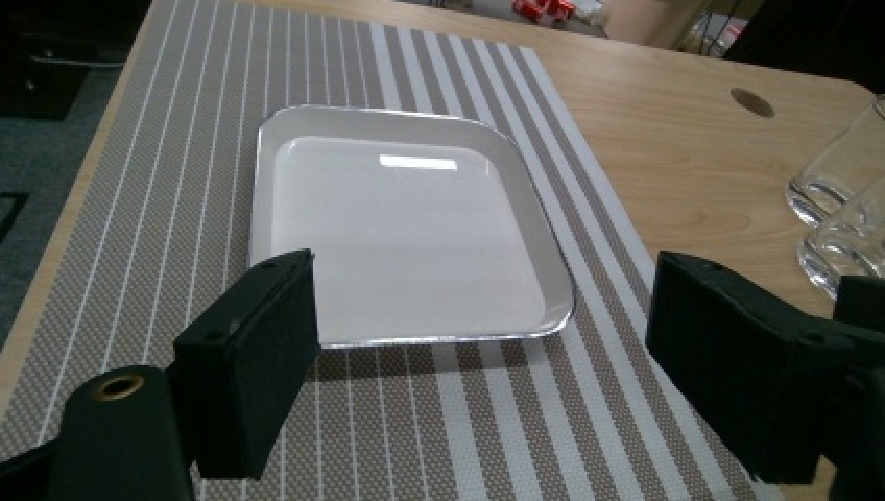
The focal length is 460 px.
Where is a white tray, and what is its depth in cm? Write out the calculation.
Pixel: (395, 191)
Edge pixels: (253, 227), (547, 227)
Size in the image = 547 - 253 = 294 px
True size ~ 15.3 cm
Depth = focal length * true size / size in the image = 460 * 15.3 / 294 = 23.9 cm
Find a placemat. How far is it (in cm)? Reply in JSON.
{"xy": [552, 418], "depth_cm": 19.8}
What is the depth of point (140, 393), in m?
0.061
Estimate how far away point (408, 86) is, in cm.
32.7
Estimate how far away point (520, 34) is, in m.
0.428
